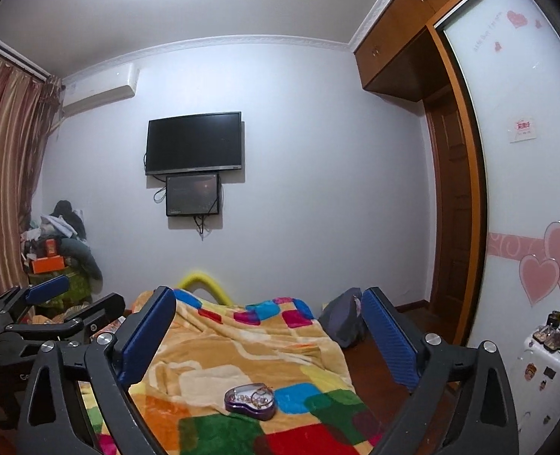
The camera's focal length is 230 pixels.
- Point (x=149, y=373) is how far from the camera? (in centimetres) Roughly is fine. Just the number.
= 42
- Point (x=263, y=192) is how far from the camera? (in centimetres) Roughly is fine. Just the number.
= 167
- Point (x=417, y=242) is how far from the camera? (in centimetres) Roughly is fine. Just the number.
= 188
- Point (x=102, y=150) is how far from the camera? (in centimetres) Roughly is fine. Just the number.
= 147
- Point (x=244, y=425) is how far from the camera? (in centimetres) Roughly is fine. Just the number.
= 31
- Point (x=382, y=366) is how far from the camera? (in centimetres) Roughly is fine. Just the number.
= 121
